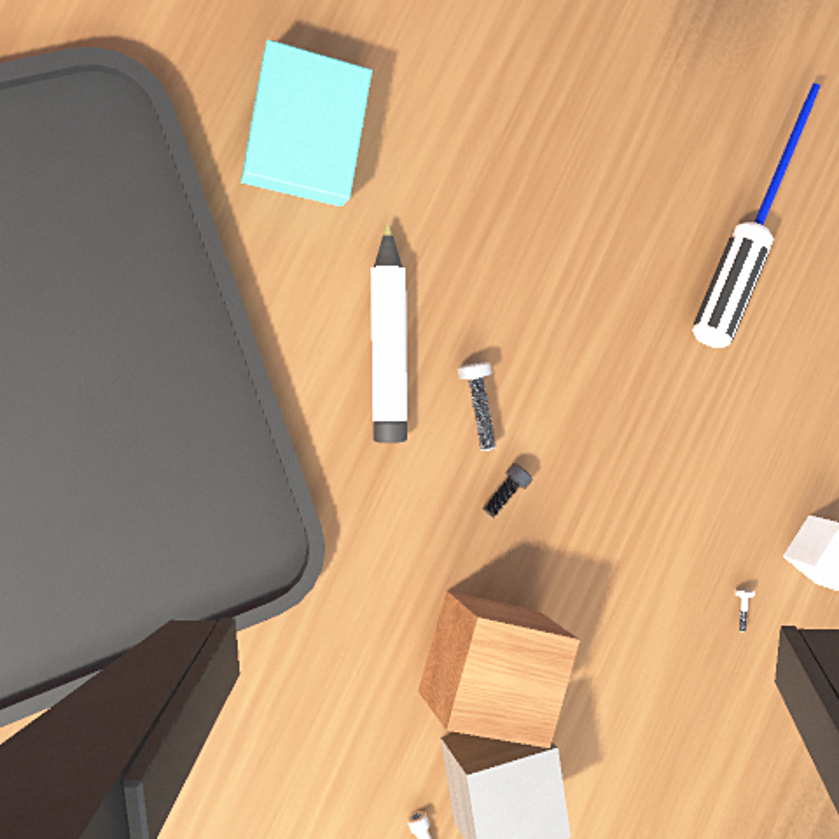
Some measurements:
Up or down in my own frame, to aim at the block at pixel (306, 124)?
up
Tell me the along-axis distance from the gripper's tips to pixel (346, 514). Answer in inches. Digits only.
10.3
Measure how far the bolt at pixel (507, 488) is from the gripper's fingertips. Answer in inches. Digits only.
11.5
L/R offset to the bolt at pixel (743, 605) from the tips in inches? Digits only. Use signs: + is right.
+4.7
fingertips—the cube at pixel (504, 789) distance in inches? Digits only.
11.5
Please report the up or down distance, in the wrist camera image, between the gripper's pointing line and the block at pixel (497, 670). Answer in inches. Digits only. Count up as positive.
-5.5
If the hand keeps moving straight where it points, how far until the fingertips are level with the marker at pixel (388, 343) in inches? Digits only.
10.7
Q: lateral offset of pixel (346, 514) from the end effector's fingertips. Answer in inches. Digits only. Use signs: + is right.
-2.9
